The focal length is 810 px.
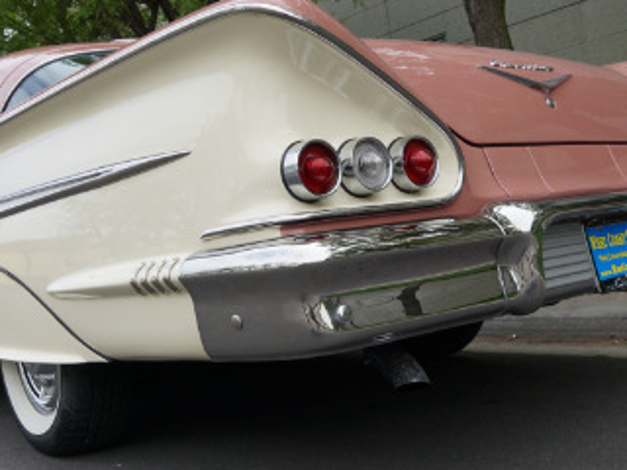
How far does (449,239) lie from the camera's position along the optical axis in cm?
206

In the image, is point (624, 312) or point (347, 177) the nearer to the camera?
point (347, 177)

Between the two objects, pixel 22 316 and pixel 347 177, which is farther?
pixel 22 316

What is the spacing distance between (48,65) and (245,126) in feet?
4.70

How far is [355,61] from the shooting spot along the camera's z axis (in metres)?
2.11

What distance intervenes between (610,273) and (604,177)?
0.40 m

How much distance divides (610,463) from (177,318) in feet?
4.46

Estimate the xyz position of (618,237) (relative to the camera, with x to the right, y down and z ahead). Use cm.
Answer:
(96, 1, 257)

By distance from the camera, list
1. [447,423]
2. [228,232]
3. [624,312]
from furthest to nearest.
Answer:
1. [624,312]
2. [447,423]
3. [228,232]

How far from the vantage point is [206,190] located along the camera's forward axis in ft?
6.90

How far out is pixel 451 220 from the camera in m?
2.16

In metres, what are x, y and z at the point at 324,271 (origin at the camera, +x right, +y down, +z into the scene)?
(0.02, 0.08, 1.88)

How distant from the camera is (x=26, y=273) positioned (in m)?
2.77

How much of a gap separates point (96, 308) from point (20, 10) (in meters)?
9.74

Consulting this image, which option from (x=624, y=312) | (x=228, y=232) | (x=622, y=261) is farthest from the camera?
(x=624, y=312)

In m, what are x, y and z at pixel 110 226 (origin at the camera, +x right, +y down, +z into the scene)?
(-0.60, -0.03, 2.37)

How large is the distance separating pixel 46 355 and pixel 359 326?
1.35 metres

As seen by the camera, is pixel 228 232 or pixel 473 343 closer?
pixel 228 232

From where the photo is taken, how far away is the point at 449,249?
6.77 ft

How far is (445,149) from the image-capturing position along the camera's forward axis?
7.51 ft

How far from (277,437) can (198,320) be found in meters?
1.12

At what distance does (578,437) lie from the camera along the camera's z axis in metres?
2.71

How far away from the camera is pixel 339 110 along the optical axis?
6.92 ft
